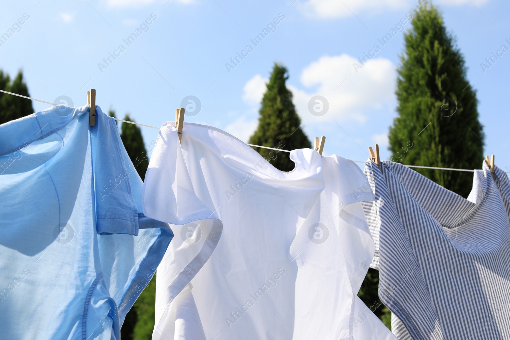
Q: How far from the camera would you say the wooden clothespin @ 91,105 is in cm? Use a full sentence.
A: From where the picture was taken, the wooden clothespin @ 91,105 is about 113.1 centimeters away.
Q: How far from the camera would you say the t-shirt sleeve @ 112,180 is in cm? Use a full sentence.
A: From where the picture was taken, the t-shirt sleeve @ 112,180 is about 106.4 centimeters away.
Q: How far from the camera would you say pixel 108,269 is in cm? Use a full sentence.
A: From where the picture was taken, pixel 108,269 is about 105.6 centimeters away.
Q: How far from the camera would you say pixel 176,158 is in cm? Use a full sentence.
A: From where the picture was taken, pixel 176,158 is about 116.0 centimeters away.
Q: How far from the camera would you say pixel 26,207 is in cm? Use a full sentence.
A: From where the picture was taken, pixel 26,207 is about 102.8 centimeters away.
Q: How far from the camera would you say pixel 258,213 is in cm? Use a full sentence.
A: From where the picture was taken, pixel 258,213 is about 121.8 centimeters away.
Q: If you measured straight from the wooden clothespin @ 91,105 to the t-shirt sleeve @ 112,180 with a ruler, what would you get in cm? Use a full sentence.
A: As the crow flies, the wooden clothespin @ 91,105 to the t-shirt sleeve @ 112,180 is 16.2 centimeters.
